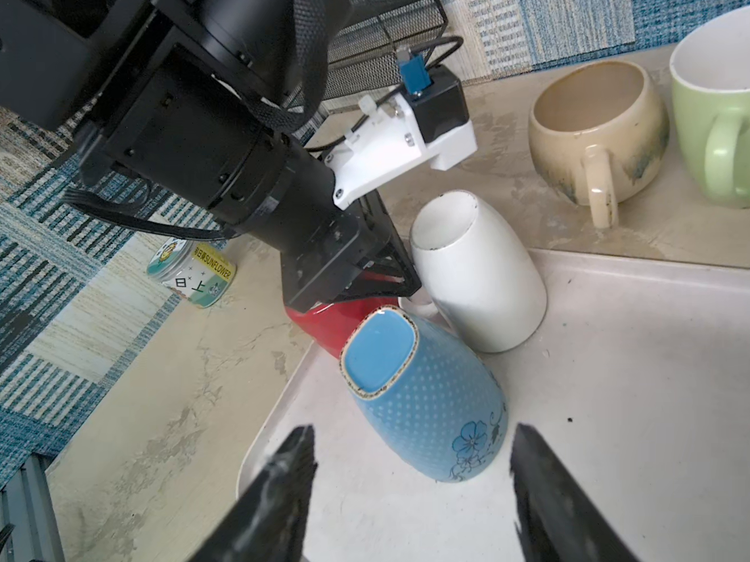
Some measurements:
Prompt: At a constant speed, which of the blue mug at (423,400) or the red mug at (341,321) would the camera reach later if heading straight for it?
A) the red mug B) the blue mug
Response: A

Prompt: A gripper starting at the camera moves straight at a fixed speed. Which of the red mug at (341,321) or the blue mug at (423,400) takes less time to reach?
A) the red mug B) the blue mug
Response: B

